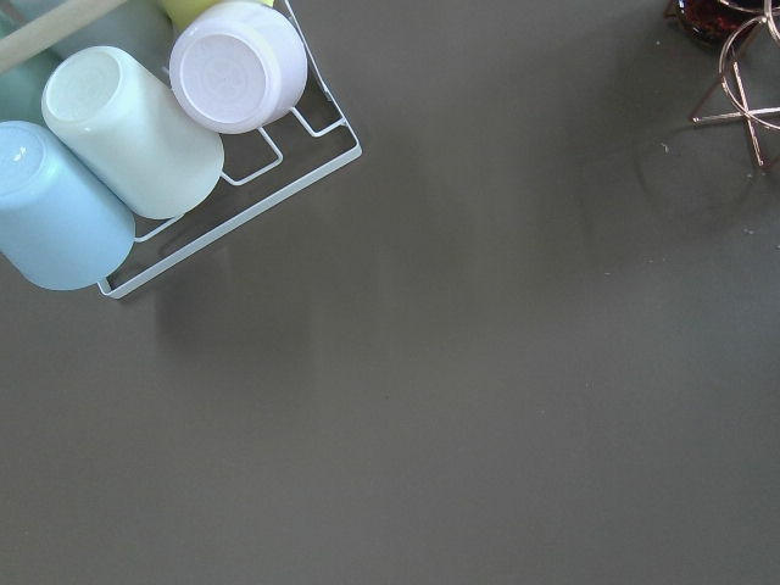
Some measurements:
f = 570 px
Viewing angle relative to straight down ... 13°
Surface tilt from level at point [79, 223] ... 78°
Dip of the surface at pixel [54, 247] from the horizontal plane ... 70°
